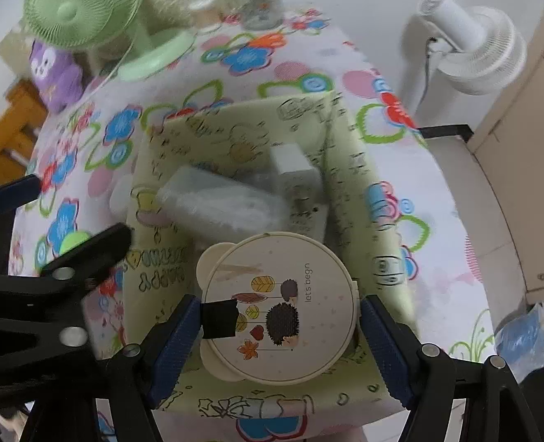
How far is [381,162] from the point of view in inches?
9.70

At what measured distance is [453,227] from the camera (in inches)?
8.30

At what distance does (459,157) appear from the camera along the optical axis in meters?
1.012

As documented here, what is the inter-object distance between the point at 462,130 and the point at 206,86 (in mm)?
1319

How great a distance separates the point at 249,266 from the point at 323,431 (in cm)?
17.8

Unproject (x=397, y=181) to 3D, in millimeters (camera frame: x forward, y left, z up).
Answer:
(236, -128, 42)

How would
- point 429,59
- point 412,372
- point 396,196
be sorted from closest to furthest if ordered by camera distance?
point 412,372 < point 396,196 < point 429,59

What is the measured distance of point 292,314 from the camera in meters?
0.109

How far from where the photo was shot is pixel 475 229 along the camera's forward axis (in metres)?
0.884

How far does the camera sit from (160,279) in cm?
15.8

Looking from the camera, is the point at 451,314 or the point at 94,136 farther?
the point at 94,136

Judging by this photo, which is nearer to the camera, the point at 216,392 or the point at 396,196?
the point at 216,392

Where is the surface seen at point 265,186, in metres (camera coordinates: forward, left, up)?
(0.240, 0.006, 0.032)

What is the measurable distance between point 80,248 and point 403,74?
3.070 feet

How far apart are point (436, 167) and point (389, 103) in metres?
0.105

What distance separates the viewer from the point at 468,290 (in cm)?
18.7

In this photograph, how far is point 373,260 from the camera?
0.428ft

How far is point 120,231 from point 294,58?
1.152 feet

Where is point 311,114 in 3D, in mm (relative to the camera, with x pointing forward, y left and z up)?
(177, -29, 80)

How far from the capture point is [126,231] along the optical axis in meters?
0.107

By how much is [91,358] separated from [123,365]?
0.012 m

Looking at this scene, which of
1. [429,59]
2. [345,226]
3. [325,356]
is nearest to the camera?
[325,356]

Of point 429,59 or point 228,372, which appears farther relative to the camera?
point 429,59
